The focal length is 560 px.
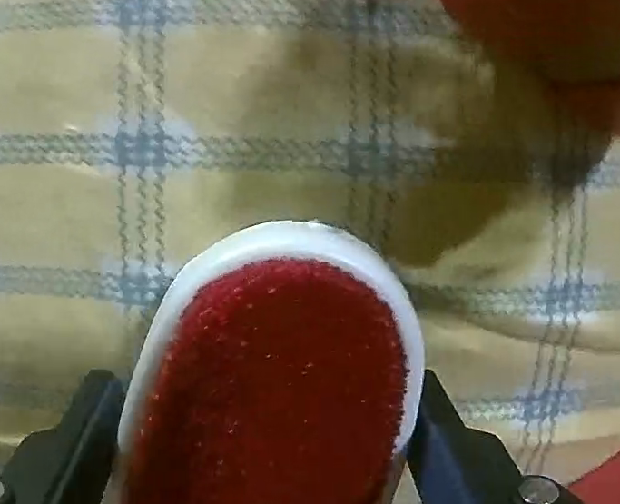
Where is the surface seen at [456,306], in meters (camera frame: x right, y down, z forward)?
(0.027, 0.010, 0.102)

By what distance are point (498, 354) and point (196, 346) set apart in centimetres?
5.8

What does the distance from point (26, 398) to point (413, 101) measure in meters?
0.10

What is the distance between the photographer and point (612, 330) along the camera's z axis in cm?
10.5

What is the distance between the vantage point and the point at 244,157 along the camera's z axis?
95 mm

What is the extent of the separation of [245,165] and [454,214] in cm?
3.8

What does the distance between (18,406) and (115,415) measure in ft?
0.08

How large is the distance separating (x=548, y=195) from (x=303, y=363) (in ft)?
0.18

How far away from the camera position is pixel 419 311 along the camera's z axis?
0.10 m

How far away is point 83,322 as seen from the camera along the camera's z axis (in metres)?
0.10

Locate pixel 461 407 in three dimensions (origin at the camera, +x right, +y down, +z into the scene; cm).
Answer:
(3.1, 3.1, 10.6)

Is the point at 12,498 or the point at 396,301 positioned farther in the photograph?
the point at 396,301

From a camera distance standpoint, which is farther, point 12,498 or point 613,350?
point 613,350

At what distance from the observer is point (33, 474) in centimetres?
7.5

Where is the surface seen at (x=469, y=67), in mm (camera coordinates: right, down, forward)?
(29, -33, 94)

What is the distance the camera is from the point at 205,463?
0.09 meters

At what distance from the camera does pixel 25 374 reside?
10.1 centimetres

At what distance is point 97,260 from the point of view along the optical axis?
9.7cm

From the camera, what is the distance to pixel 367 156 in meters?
0.10

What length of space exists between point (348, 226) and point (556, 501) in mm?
59
